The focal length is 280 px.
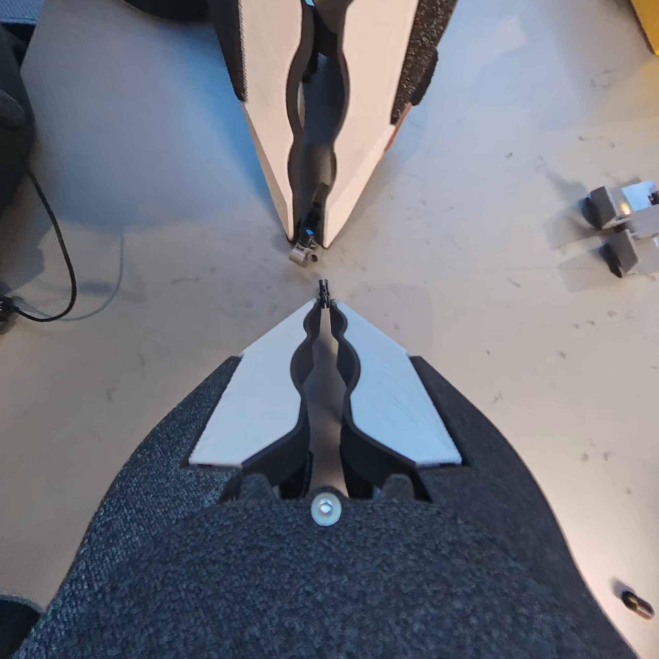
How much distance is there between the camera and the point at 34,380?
0.147m

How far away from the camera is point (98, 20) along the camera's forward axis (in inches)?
7.23

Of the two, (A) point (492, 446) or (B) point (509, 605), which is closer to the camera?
(B) point (509, 605)

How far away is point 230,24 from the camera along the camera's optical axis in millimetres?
107

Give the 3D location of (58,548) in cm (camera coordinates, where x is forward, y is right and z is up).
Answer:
(13.5, -13.1, -10.6)

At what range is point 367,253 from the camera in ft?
0.539

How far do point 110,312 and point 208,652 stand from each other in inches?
6.54

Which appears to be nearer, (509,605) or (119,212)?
(509,605)

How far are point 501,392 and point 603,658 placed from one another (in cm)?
12.9

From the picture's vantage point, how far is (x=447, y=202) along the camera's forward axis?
0.560 feet

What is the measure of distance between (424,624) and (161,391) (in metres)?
0.150

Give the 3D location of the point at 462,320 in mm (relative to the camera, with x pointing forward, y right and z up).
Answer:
(159, 77, 6)

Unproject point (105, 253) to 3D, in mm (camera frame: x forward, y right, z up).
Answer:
(159, -128, 44)

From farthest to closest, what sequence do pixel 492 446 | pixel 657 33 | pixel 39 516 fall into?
pixel 657 33 > pixel 39 516 > pixel 492 446

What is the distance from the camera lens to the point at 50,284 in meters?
0.155

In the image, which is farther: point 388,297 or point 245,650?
point 388,297

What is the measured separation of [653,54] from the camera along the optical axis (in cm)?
19.2

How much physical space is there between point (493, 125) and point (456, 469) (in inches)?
8.56

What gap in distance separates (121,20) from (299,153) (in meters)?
0.178

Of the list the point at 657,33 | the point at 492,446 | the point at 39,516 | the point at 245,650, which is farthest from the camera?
the point at 657,33

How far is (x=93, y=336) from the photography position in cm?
15.2

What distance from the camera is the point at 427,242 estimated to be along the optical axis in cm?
16.6

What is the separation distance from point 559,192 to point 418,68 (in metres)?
0.130
